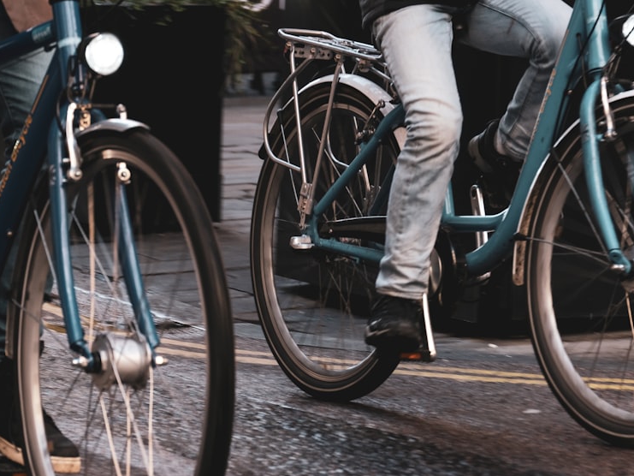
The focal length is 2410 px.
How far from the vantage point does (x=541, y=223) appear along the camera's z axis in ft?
20.9

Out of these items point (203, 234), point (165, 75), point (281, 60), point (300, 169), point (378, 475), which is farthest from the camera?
point (281, 60)

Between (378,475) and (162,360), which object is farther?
(378,475)

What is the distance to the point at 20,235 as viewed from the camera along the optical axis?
16.2 ft

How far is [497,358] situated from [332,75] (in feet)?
5.19

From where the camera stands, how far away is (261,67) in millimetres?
23580

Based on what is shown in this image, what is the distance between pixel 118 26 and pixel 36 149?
25.3 ft

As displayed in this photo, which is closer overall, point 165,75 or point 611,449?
point 611,449

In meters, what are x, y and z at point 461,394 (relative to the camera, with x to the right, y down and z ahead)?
(0.46, 0.49, 7.59)

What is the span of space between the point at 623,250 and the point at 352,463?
2.90 ft

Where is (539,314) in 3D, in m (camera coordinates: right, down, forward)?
(0.60, 0.21, 6.48)

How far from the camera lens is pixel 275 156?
25.1ft

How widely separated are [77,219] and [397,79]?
2.07 m

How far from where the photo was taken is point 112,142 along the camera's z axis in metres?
4.35

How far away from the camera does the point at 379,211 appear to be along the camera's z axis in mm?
7071

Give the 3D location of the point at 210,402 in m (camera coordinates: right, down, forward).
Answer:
(-0.18, 0.28, 4.11)

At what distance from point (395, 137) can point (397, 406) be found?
91cm

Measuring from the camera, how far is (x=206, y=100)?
13.2 m

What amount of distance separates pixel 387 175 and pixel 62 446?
2.39 metres

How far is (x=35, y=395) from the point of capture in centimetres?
483

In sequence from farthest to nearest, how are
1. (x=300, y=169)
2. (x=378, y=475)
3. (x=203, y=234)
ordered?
(x=300, y=169) → (x=378, y=475) → (x=203, y=234)

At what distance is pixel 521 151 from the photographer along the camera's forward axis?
6803 millimetres

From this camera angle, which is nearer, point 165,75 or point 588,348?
point 588,348
